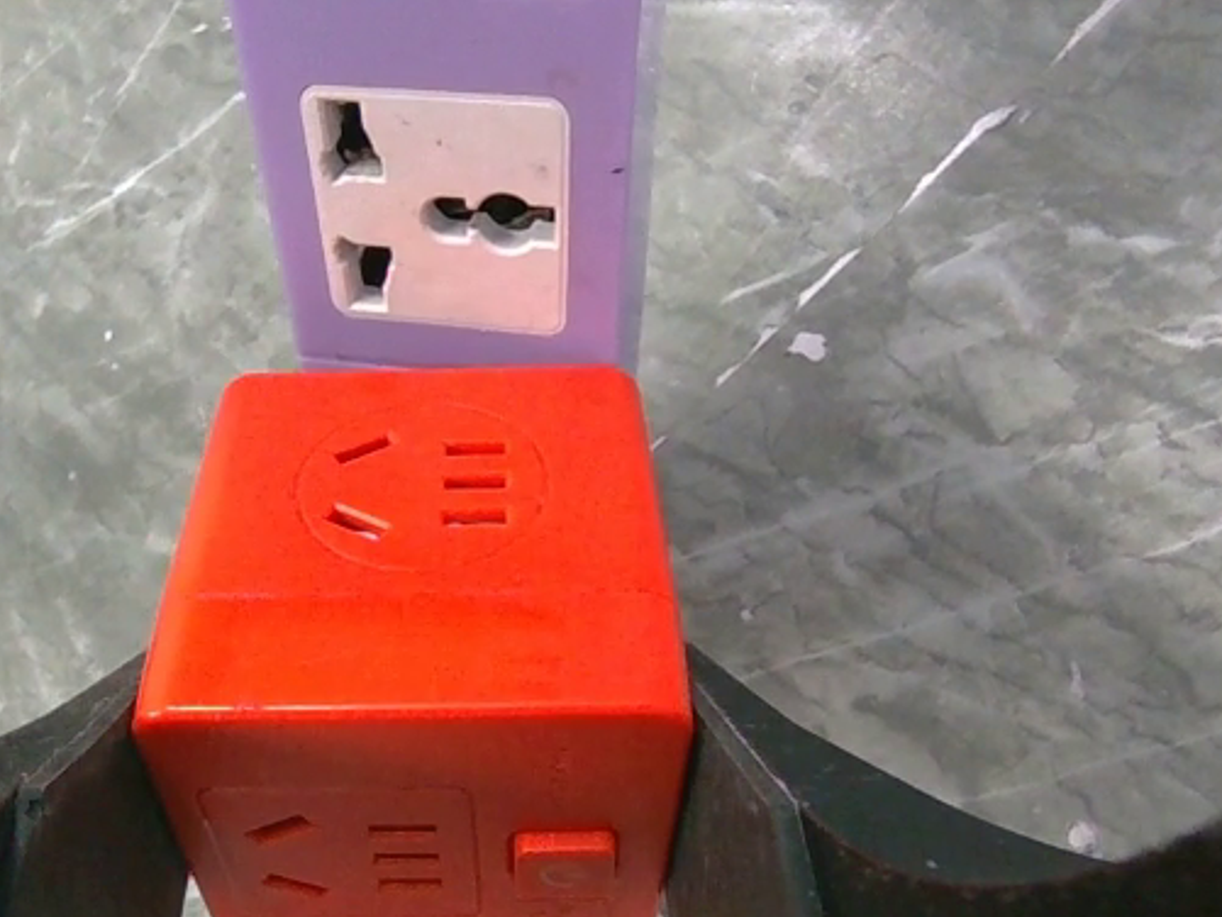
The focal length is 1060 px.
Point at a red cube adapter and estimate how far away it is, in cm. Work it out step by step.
Location: (410, 706)
Edge pixels: (147, 663), (684, 663)
Apparent span = 684 - 147 = 537 px
Real span: about 5.7 cm
Distance from the camera = focal length * real span / apparent span = 1060 * 5.7 / 537 = 11.3 cm
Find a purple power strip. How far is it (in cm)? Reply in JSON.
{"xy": [391, 20], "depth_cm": 11.9}
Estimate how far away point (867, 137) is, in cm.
23.3
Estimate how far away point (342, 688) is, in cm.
10.8
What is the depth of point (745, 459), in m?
0.235
